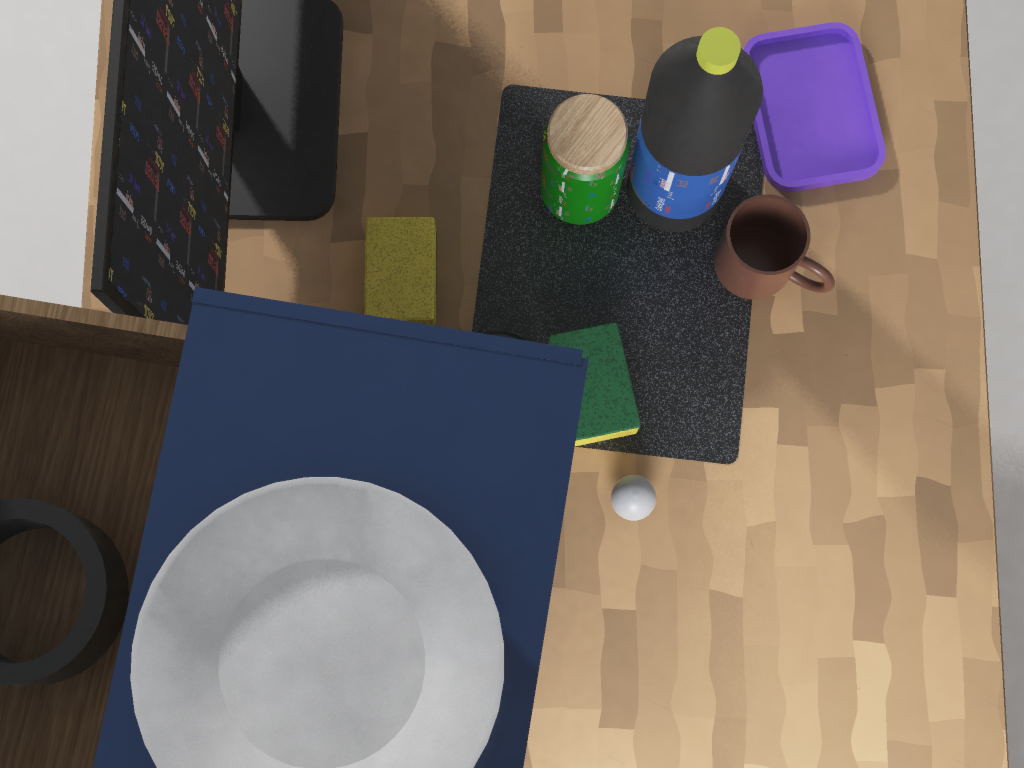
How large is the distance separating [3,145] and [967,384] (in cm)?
148.6

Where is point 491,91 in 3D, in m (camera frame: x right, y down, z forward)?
(-0.019, -0.274, 1.418)

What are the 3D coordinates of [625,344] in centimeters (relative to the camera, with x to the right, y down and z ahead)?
(10.3, -3.6, 136.9)

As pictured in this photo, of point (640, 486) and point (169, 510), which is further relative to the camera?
point (640, 486)

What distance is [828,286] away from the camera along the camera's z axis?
4.334 ft

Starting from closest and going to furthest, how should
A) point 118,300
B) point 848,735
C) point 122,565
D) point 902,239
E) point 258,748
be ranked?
point 258,748, point 122,565, point 118,300, point 848,735, point 902,239

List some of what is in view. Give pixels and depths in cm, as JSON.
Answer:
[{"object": "monitor", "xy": [190, 139], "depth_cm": 114.6}, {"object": "mug", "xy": [767, 247], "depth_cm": 138.3}]

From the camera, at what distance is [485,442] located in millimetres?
746

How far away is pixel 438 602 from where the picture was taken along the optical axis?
720 millimetres

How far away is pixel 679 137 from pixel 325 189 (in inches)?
14.70

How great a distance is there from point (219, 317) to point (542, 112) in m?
0.712

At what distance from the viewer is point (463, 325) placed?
137.3 cm

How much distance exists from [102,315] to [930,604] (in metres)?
0.822

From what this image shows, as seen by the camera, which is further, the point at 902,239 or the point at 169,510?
the point at 902,239

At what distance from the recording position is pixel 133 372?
0.870m

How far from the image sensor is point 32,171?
221.7cm

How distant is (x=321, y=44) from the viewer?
4.645 feet

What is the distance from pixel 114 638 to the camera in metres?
0.837
